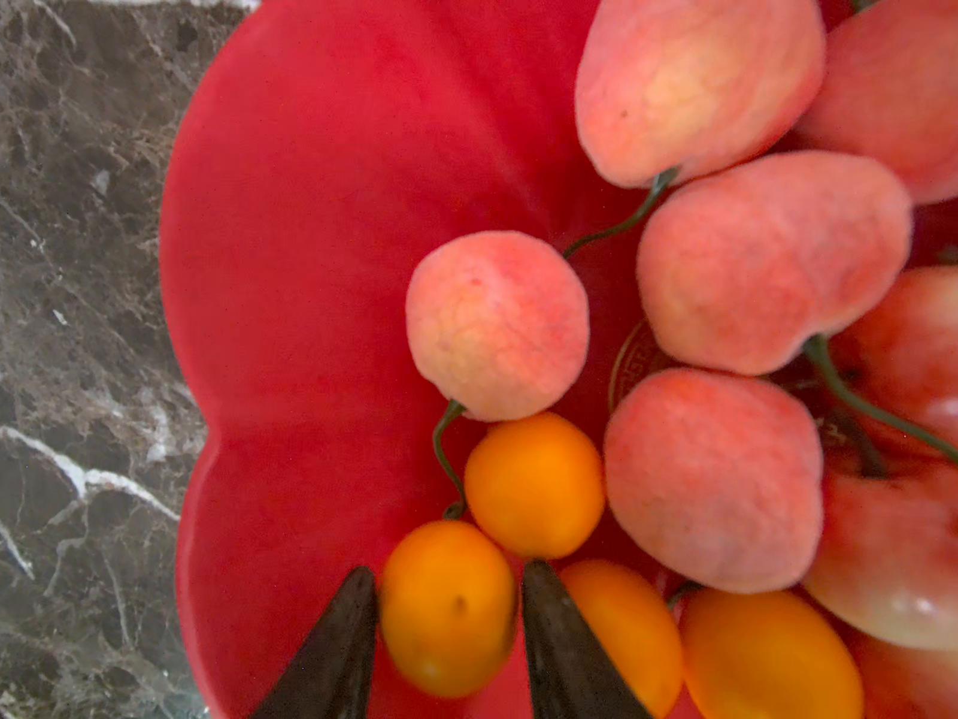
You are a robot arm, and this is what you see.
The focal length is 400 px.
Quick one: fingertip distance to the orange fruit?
1.5cm

